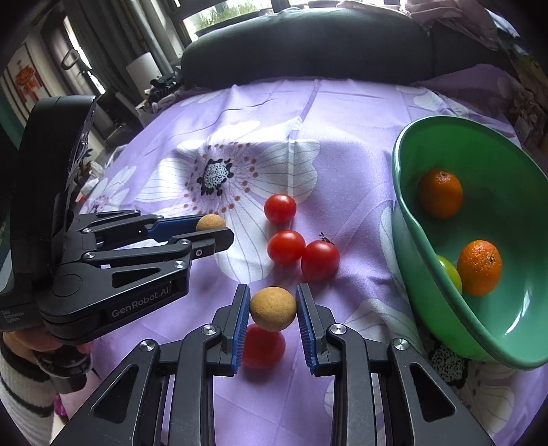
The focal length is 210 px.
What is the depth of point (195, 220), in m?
0.170
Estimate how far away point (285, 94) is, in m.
0.346
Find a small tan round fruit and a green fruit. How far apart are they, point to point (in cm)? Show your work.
Small tan round fruit: pixel (273, 308), depth ≈ 10.6 cm
Green fruit: pixel (451, 271), depth ≈ 10.2 cm
Gap in the image plane ≈ 12.0 cm
Depth gap = 10.6 - 10.2 = 0.4 cm
Total distance = √(gap in the image plane² + depth gap²) = √(12.0² + 0.4²) = 12.0 cm
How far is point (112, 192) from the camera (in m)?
0.323
